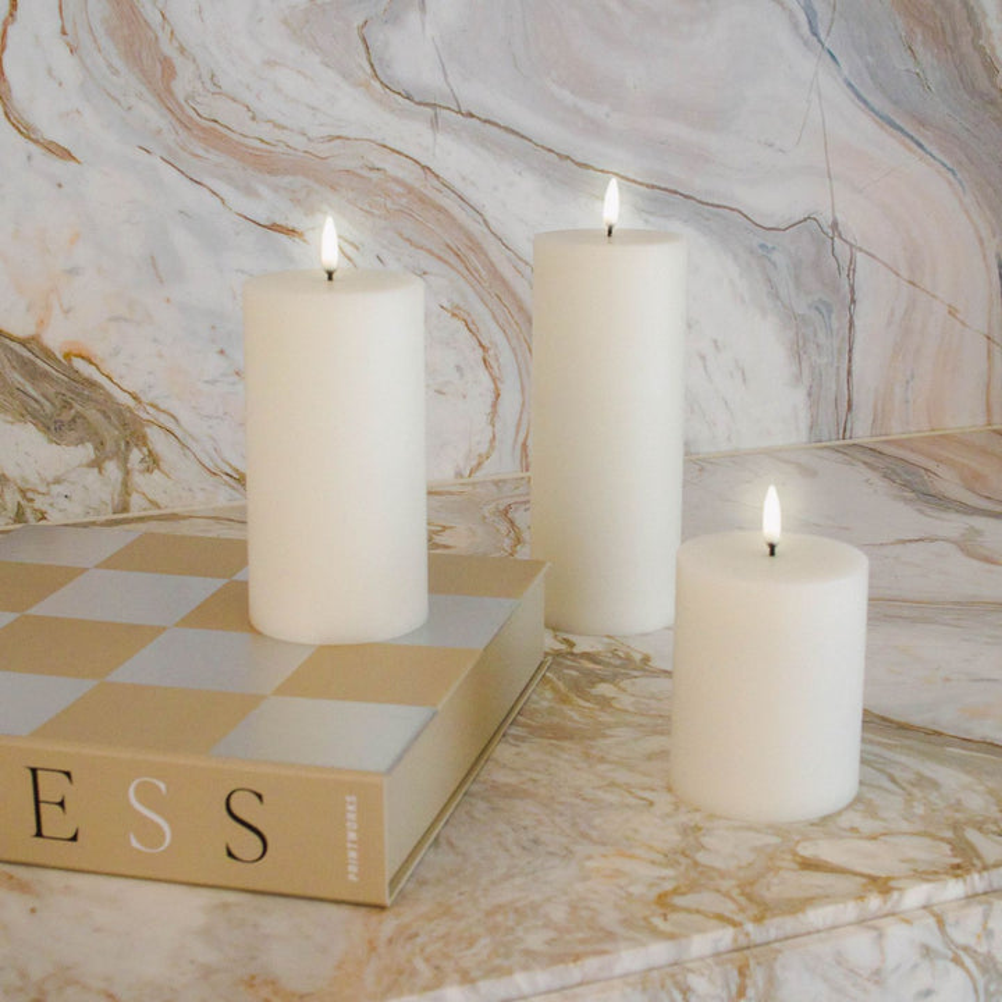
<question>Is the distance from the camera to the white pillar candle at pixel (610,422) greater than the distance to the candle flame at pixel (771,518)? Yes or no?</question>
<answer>yes</answer>
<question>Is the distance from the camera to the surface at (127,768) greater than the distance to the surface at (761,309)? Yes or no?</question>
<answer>no</answer>
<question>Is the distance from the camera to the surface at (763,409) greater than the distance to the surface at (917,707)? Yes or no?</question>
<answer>yes</answer>
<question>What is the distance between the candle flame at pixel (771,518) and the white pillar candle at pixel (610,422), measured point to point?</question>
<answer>176 millimetres</answer>
